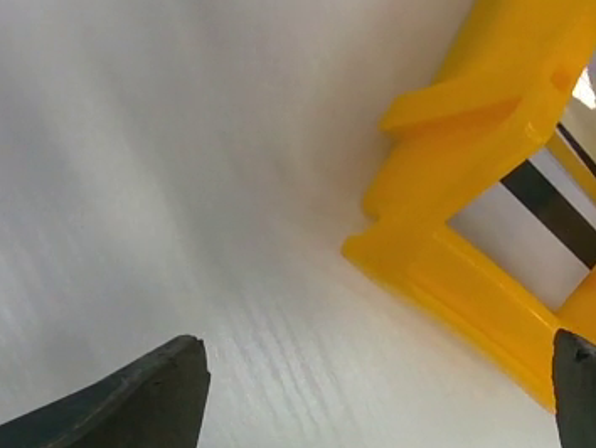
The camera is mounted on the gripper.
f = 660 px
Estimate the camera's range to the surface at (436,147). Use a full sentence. From the look of it, the surface at (436,147) is 0.200 metres from the camera.
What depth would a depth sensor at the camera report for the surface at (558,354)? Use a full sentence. The surface at (558,354) appears at a camera distance of 0.137 metres.
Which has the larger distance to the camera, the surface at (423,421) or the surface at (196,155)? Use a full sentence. From the camera's viewpoint, the farther of the surface at (423,421) and the surface at (196,155) is the surface at (423,421).
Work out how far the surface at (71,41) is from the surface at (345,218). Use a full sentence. The actual distance between the surface at (71,41) and the surface at (345,218) is close to 0.095 metres.
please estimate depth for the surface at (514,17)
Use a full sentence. The camera is separated from the surface at (514,17) by 0.210 metres.
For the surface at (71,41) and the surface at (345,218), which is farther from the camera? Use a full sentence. Of the pair the surface at (71,41) and the surface at (345,218), the one farther out is the surface at (345,218).
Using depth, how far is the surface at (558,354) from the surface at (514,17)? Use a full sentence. Taking depth into account, the surface at (558,354) and the surface at (514,17) are 0.121 metres apart.
